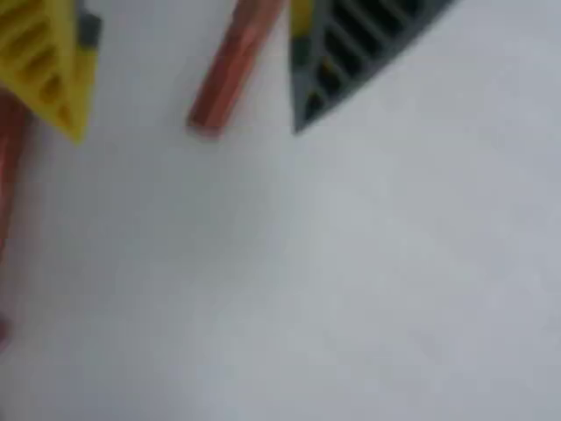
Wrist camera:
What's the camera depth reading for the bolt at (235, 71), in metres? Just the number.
0.190

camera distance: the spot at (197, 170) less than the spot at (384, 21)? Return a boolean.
False

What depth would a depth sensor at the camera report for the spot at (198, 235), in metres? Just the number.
0.194

